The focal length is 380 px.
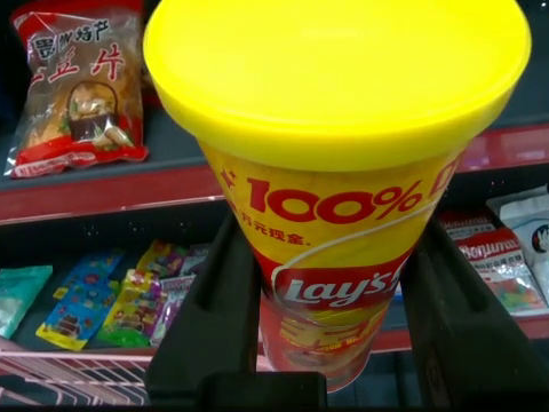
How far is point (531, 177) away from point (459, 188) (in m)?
0.160

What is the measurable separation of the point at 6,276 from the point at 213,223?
1.765ft

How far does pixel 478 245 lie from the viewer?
694mm

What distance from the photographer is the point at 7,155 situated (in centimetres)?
55.2

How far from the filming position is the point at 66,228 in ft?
3.013

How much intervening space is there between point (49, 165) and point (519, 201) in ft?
2.674

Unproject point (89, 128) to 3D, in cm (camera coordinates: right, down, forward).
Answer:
(-21.3, -9.0, 45.1)

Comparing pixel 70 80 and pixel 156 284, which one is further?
pixel 156 284

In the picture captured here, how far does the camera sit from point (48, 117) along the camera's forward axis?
0.470 metres

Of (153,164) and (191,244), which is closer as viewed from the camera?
(153,164)

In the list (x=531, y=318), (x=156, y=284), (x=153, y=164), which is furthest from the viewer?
(x=156, y=284)

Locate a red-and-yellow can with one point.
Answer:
(347,229)

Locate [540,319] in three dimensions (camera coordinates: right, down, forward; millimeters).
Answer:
(472, 202, 619)

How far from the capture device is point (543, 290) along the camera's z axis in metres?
0.639

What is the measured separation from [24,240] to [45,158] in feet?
1.985

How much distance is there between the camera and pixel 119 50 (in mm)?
480

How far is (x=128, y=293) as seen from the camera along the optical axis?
0.809 metres

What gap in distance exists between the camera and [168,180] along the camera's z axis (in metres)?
0.425
